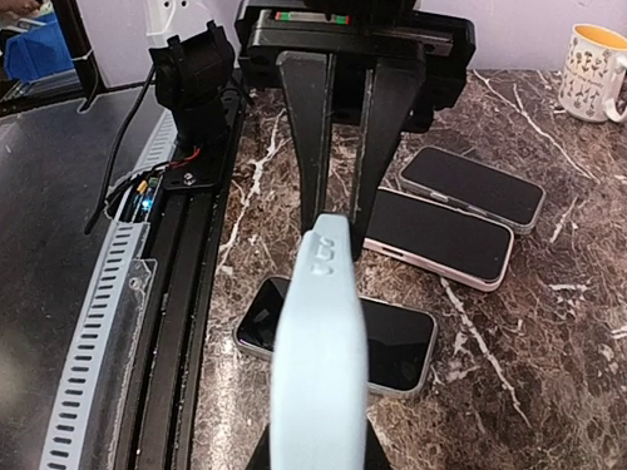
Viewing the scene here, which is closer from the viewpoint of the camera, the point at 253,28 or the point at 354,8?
the point at 354,8

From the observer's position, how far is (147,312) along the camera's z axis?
14.02 inches

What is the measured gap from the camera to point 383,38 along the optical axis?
0.153m

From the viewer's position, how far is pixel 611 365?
0.280 meters

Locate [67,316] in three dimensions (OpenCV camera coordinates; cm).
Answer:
(-23.1, 7.8, 35.4)

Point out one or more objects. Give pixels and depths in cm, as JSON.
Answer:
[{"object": "case", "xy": [320, 382], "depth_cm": 5.0}]

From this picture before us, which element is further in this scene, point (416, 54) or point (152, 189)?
point (152, 189)

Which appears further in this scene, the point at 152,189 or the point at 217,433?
the point at 152,189

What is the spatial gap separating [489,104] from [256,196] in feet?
1.136

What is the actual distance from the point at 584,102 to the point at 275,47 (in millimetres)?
515

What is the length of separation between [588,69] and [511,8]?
215 mm

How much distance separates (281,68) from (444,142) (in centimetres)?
37.7

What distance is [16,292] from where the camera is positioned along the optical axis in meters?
0.377

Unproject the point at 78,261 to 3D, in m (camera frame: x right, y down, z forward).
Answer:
(-0.244, 0.029, 0.400)

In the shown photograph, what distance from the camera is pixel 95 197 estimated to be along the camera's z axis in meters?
0.468

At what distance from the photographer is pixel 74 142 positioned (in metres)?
0.564

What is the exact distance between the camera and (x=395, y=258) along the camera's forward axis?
377 millimetres

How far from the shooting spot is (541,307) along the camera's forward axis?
1.070ft
